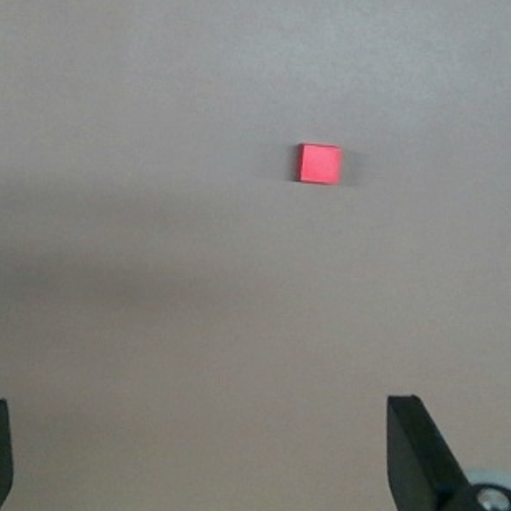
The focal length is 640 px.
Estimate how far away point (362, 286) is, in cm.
65.9
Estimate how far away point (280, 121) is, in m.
0.641
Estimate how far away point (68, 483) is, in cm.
68.7
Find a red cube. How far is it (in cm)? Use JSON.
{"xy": [321, 159], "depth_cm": 61.6}
